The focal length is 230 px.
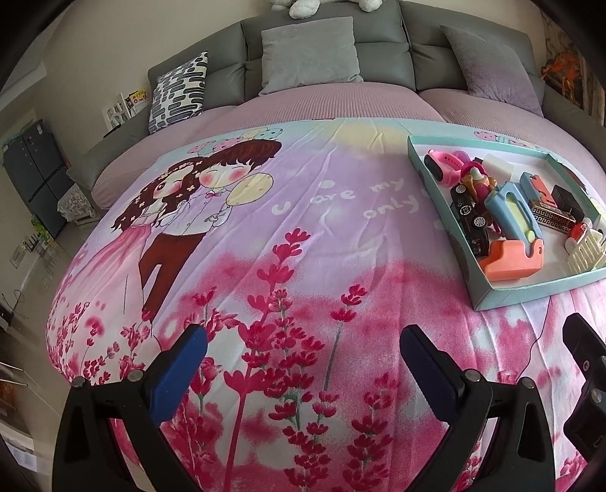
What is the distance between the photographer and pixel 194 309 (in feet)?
0.58

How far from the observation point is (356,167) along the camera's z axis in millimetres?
267

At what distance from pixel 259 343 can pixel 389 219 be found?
15.6cm

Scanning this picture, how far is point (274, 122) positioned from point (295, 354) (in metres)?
0.53

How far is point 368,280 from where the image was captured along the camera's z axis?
16.7 centimetres

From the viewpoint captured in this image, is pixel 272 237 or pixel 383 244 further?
pixel 272 237

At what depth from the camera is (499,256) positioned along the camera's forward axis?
12.9 centimetres

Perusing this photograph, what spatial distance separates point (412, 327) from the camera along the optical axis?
3.81 inches

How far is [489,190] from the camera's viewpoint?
0.15m

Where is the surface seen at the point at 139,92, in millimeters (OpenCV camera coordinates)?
(-1271, -1316, 1114)

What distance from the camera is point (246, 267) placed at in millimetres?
197

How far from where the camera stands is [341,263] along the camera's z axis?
0.598ft

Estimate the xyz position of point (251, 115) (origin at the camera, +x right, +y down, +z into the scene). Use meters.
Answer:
(-0.147, -0.420, 0.570)

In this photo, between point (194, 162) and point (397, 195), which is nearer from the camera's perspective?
point (397, 195)

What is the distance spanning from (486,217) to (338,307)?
5.75 inches

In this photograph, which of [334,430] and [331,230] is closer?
[334,430]

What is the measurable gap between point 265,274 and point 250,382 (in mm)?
88

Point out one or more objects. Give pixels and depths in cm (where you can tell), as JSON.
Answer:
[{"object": "blue-and-orange toy gun", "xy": [511, 223]}, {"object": "patterned pillow", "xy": [177, 90], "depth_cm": 78.0}, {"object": "black toy car", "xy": [470, 211], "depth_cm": 14.9}, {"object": "shallow teal tray", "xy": [530, 291]}]
